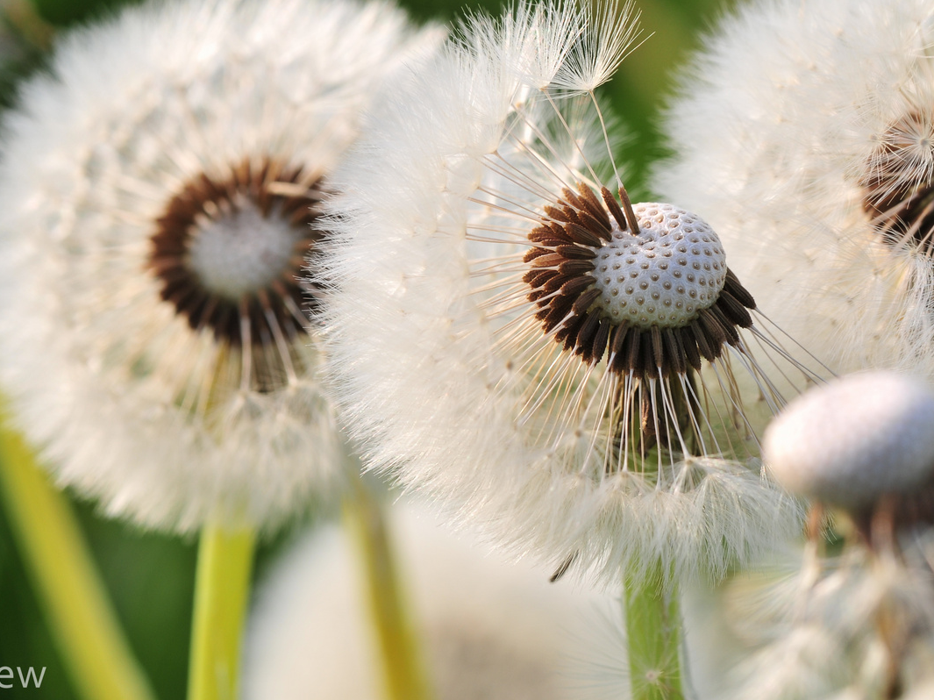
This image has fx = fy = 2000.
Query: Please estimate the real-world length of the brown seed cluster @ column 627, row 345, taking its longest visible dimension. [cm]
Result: About 2.1 cm
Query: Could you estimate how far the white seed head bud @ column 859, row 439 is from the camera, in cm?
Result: About 12.6 cm
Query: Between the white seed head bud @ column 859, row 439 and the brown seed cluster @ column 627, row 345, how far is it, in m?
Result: About 0.028 m
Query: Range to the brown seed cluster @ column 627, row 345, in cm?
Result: About 15.0 cm
